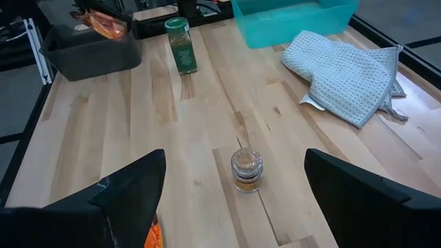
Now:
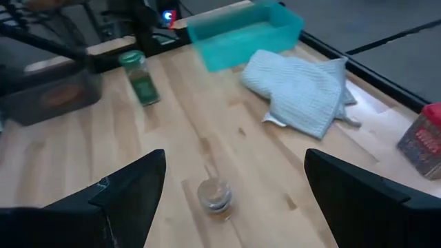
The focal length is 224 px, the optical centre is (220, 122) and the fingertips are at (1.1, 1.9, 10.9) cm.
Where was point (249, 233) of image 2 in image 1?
[276, 207]
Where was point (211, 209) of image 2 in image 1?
[241, 177]
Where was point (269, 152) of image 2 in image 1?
[304, 134]
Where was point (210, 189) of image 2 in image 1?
[243, 157]
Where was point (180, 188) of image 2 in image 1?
[212, 155]
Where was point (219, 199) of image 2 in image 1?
[250, 169]
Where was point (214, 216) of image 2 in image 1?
[243, 185]
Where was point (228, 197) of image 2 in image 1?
[259, 169]
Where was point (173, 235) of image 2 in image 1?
[201, 197]
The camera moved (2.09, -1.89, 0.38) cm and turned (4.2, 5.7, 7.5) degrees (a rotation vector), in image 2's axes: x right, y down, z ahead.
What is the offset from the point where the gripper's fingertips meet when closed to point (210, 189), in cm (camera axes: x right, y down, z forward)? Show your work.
In image 1: (243, 157)
Lens distortion: small
With the camera's turn undone = (243, 157) rotated by (-4.2, -5.7, -7.5) degrees = (226, 172)
Disparity in y = 172 − 189 = -17 px
Pixels from centre = 172 − 122 = 50 px
Depth = (focal length × move down − pixels from centre × move ahead) / disparity = (224 × (-1.89) − 50 × 0.38) / (-17) = (-423.36 − 19) / (-17) = -442.36 / (-17) = 26.0 cm
Right of the camera = (x − centre x) × depth / focal length = (210 − 220) × 26.0 / 224 = -1.2 cm
Down from the camera = (y − centre y) × depth / focal length = (189 − 122) × 26.0 / 224 = 7.8 cm
From the fingertips = (right, down, depth) − fingertips = (-1.2, 7.8, 26.0) − (1.1, 1.9, 10.9) = (-2.3, 5.9, 15.1) cm
Between the fingers? no
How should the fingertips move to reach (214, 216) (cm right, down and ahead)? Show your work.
In image 1: (243, 185)
Lens distortion: small
With the camera's turn undone = (243, 185) rotated by (-4.2, -5.7, -7.5) degrees = (230, 200)
Disparity in x = 230 − 214 = 16 px
Pixels from centre = 230 − 220 = 10 px
Depth = (focal length × move right − pixels from centre × move ahead) / disparity = (224 × 2.09 − 10 × 0.38) / 16 = (468.16 − 3.8) / 16 = 464.36 / 16 = 29.0 cm
Right of the camera = (x − centre x) × depth / focal length = (214 − 220) × 29.0 / 224 = -0.8 cm
Down from the camera = (y − centre y) × depth / focal length = (216 − 122) × 29.0 / 224 = 12.2 cm
From the fingertips = (right, down, depth) − fingertips = (-0.8, 12.2, 29.0) − (1.1, 1.9, 10.9) = (-1.9, 10.3, 18.1) cm
Between the fingers? no
